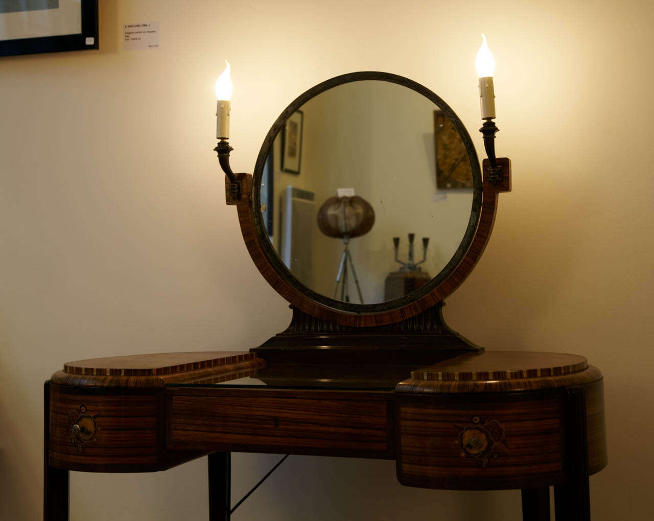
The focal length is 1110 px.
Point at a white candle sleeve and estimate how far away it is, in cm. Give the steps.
Location: (487, 97)
Edge pixels: (486, 76), (488, 118)
Size in the image = sqrt((488 - 486)^2 + (118 - 76)^2) = 42 px
Physical size ≈ 8.2 cm
Distance from the camera = focal length * physical size / size in the image = 1110 * 8.2 / 42 = 216.7 cm
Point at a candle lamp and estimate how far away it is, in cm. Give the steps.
Location: (488, 107)
Edge pixels: (483, 34), (494, 183)
Size in the image = sqrt((494 - 483)^2 + (183 - 34)^2) = 149 px
Physical size ≈ 29.5 cm
Distance from the camera = focal length * physical size / size in the image = 1110 * 29.5 / 149 = 219.8 cm
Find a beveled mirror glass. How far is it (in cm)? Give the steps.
Location: (366, 192)
Edge pixels: (336, 308), (397, 76)
Size in the image = sqrt((397 - 336)^2 + (308 - 76)^2) = 240 px
Physical size ≈ 52.0 cm
Distance from the camera = focal length * physical size / size in the image = 1110 * 52.0 / 240 = 240.5 cm
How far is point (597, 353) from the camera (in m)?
2.426
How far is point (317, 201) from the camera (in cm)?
244.3
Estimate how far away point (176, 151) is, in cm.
271.8
